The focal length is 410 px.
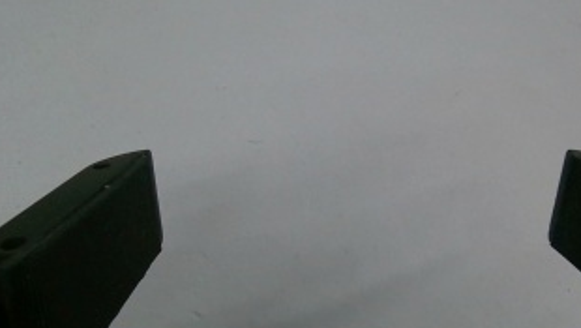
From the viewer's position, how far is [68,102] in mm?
165

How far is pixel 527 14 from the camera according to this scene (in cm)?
22.7

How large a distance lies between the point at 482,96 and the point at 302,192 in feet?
0.340

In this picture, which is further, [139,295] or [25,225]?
[139,295]

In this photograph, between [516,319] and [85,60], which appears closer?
[516,319]

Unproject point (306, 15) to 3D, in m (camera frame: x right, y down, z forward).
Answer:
(0.008, -0.075, 0.204)

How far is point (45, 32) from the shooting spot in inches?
7.16

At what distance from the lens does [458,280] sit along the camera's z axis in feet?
0.461

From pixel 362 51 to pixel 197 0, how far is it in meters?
0.084

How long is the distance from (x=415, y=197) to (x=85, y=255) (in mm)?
120

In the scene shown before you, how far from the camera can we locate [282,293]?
0.134m

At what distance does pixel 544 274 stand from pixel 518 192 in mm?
35

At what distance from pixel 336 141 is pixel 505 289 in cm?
8.4

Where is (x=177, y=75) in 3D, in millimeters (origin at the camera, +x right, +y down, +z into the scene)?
(-47, -37, 176)

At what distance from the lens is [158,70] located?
177mm

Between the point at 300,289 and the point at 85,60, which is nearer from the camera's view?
the point at 300,289

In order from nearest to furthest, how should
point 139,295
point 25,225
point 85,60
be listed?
point 25,225, point 139,295, point 85,60

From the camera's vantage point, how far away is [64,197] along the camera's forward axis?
0.073 metres

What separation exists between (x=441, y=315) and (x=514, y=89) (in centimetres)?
12.3

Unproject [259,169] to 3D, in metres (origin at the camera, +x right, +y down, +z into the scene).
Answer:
(-0.011, 0.002, 0.157)

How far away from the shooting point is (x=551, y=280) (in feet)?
0.470

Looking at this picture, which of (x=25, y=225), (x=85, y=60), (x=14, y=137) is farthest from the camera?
(x=85, y=60)

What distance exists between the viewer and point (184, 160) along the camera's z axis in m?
0.156
